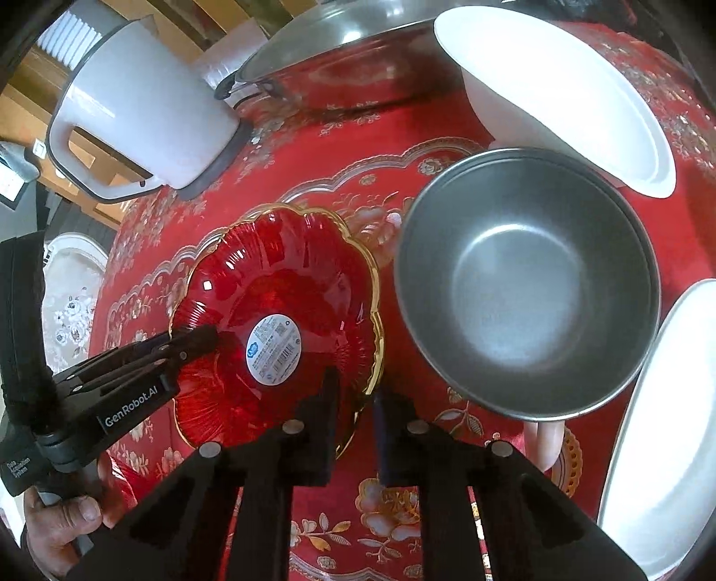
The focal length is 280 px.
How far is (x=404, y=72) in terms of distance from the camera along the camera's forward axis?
140mm

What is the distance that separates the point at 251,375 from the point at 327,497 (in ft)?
0.282

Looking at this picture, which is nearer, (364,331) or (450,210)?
(450,210)

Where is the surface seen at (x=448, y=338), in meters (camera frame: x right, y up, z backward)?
(0.038, -0.015, -0.109)

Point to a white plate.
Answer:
[662, 424]

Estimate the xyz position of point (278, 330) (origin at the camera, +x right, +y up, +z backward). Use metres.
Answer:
(-0.046, -0.016, -0.159)

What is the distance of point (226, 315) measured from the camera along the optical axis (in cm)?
17.5

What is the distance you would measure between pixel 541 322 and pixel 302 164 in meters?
0.205

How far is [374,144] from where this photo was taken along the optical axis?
0.592 ft

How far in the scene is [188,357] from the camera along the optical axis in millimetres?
146

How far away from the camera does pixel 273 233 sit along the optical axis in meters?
0.156

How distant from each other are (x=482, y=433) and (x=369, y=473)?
0.058m

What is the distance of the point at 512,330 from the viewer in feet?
0.352

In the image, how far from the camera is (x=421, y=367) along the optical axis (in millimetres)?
125

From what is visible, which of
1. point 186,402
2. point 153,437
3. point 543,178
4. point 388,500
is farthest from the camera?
point 153,437

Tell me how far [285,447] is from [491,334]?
94 millimetres

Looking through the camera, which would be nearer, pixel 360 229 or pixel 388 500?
pixel 388 500

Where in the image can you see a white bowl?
[559,90]

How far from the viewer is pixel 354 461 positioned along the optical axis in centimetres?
12.3
